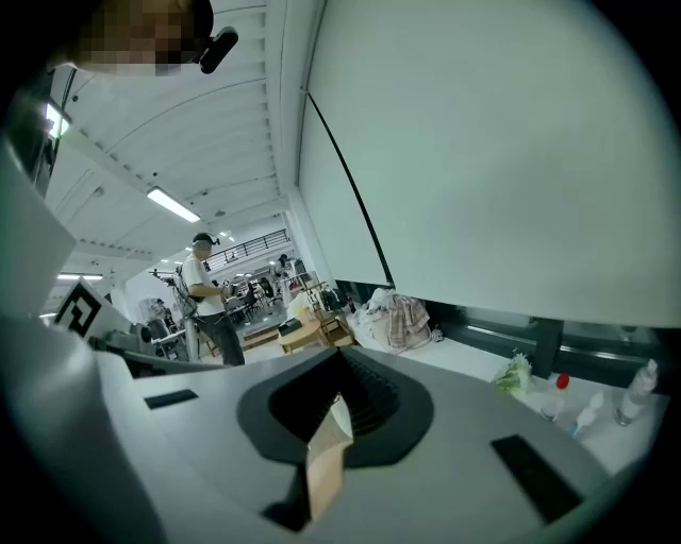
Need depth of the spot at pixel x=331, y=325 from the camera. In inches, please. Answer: Roughly 96.6in.
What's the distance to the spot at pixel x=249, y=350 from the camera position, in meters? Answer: Roughly 2.778m.
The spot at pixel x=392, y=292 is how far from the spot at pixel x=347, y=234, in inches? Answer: Roughly 26.9in.
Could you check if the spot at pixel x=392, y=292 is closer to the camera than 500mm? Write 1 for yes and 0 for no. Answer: 0
